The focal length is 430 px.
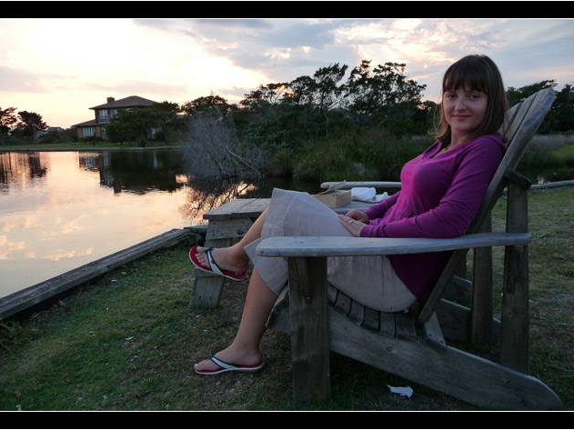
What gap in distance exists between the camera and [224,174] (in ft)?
54.3

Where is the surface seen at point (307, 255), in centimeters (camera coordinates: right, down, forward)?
(7, 14, 152)

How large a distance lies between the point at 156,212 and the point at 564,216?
6.69 meters

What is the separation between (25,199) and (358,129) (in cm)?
1584

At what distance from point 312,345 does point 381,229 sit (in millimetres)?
574

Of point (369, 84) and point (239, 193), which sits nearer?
point (239, 193)

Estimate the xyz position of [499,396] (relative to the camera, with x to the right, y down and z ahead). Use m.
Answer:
(0.88, 0.75, 1.78)

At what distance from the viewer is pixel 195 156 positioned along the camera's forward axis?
17224 millimetres

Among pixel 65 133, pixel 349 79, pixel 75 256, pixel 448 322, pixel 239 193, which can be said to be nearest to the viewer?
pixel 448 322

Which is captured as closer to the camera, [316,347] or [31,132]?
[316,347]

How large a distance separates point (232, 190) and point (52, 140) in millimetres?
21202

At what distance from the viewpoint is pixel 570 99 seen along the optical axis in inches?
485

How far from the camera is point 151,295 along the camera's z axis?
333 centimetres

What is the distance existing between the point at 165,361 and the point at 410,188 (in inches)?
61.9

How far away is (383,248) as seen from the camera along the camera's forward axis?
1537 mm

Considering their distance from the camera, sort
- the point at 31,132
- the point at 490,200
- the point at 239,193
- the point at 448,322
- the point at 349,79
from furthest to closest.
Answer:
the point at 349,79
the point at 31,132
the point at 239,193
the point at 448,322
the point at 490,200

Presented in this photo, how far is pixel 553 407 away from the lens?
175cm

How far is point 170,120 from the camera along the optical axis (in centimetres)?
4232

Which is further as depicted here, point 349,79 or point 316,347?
point 349,79

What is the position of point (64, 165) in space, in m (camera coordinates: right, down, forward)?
(-11.10, -2.49, 21.73)

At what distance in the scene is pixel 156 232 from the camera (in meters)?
6.50

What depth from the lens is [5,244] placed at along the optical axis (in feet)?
18.1

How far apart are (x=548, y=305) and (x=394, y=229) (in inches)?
72.1
